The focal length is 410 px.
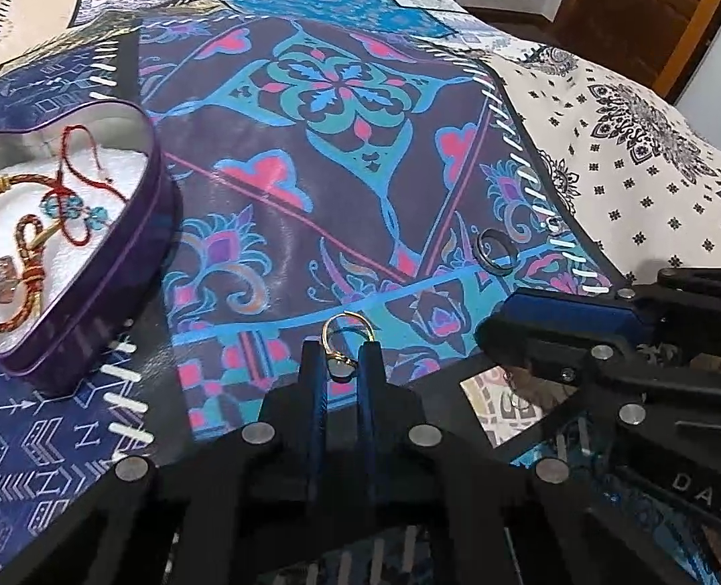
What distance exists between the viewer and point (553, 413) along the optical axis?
0.13 metres

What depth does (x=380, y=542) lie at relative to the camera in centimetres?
10.4

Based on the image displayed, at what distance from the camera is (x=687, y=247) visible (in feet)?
0.51

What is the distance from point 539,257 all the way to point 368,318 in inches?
3.68

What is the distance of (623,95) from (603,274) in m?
0.14

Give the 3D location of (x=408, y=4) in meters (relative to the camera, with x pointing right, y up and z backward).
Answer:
(0.066, 0.371, -0.436)

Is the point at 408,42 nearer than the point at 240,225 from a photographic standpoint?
No

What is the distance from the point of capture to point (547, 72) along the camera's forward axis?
269mm

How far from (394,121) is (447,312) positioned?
0.09 m

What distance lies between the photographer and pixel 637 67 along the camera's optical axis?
4.251ft

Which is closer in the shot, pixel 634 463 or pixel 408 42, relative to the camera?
pixel 634 463

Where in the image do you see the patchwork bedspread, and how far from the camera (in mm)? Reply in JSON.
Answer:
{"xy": [330, 142], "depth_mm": 162}

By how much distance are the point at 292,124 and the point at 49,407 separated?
14.2 cm

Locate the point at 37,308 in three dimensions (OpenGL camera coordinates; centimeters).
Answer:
(-9.5, -0.7, -9.4)

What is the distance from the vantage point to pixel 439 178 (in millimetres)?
177

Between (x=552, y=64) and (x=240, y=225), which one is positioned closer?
(x=240, y=225)

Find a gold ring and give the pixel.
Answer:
(344, 340)

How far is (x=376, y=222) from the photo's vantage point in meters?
0.16

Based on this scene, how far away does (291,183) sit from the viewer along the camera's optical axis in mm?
154
